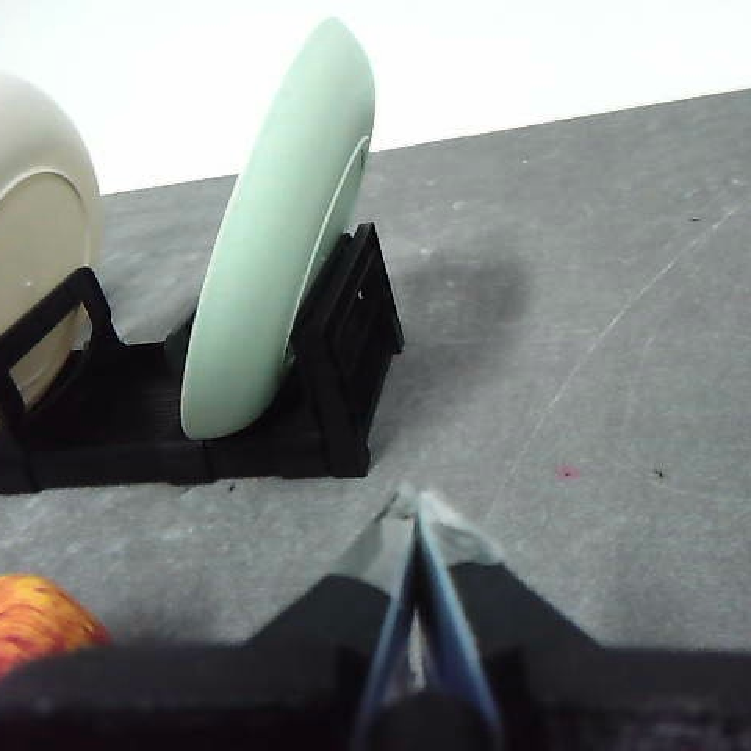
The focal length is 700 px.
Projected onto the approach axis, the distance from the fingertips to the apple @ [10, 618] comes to 5 centimeters.
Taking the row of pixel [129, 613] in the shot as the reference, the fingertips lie above it.
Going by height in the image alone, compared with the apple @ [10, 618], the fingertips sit higher.
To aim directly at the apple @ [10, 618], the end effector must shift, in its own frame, down.
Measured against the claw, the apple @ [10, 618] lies left.
